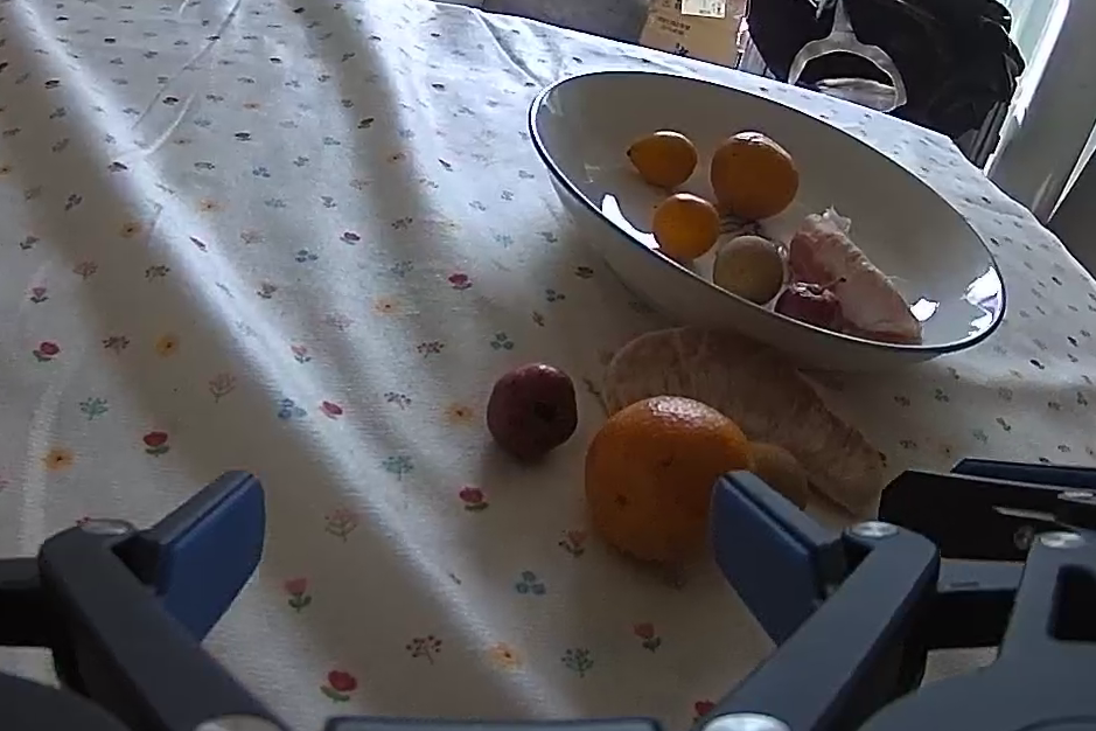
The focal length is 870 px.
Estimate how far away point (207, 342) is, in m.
0.23
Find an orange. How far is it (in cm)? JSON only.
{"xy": [660, 479], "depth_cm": 19.8}
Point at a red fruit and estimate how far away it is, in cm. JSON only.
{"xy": [532, 412], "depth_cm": 22.9}
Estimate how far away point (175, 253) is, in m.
0.26
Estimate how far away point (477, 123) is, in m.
0.41
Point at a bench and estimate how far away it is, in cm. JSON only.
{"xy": [35, 223], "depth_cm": 26.8}
